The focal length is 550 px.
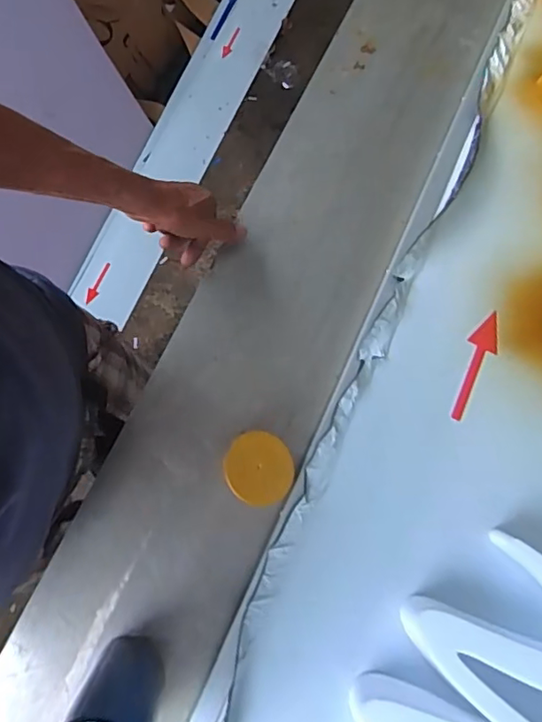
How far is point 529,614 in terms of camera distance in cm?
58.1

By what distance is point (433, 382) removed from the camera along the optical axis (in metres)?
0.600

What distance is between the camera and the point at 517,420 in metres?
0.606

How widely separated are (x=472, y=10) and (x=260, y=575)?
70.5 cm

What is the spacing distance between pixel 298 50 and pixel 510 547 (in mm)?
1395

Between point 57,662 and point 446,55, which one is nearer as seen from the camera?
point 57,662

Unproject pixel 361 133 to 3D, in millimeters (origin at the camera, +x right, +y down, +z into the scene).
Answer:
(109, -283, 641)

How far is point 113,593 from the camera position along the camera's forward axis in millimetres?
579

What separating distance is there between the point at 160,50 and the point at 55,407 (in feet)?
4.352

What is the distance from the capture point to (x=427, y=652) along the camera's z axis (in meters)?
0.542

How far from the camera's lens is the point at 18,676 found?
1.823ft

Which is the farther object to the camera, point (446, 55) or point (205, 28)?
point (205, 28)

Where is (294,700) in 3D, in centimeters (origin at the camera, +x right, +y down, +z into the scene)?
(0.9, 26.4, 55.1)

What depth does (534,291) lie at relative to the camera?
619 millimetres

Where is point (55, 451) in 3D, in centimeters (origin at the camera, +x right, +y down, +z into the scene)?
(-15.3, 5.6, 38.8)

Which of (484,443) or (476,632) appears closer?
(476,632)

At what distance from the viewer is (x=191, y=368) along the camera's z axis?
60.3 centimetres

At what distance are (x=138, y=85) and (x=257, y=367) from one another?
1094 mm

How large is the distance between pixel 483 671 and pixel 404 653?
0.200 feet

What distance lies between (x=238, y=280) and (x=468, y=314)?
0.240 m

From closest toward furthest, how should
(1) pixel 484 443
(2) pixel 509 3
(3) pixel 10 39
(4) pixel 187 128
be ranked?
(1) pixel 484 443
(2) pixel 509 3
(3) pixel 10 39
(4) pixel 187 128

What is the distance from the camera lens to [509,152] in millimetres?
630

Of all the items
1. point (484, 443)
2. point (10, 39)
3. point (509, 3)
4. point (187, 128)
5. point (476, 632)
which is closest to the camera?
point (476, 632)
